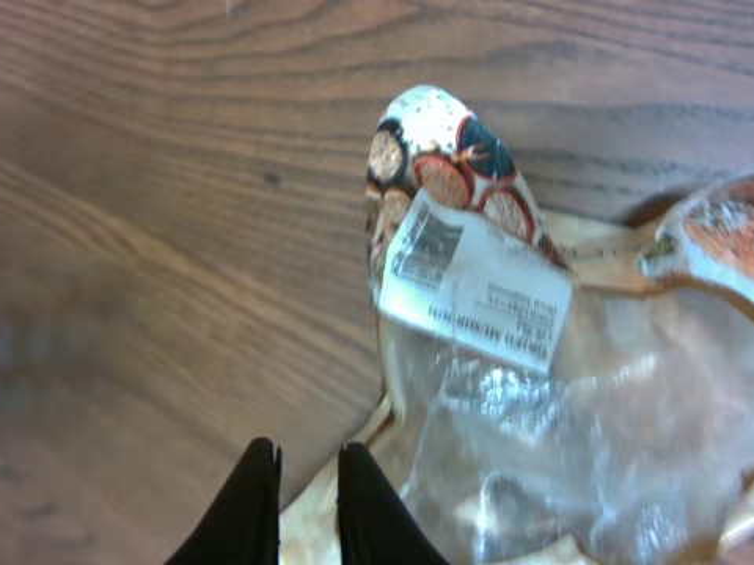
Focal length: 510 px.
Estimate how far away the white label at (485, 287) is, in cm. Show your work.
Physical size ~ 4.9 cm
Endpoints: (390, 246), (562, 321)
Apparent size = sqrt((562 - 390)**2 + (321 - 246)**2) = 188 px
Distance = focal length * physical size / apparent size = 510 * 4.9 / 188 = 13.3 cm
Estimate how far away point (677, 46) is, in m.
0.155
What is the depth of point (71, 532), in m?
0.272
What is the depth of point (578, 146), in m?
0.167
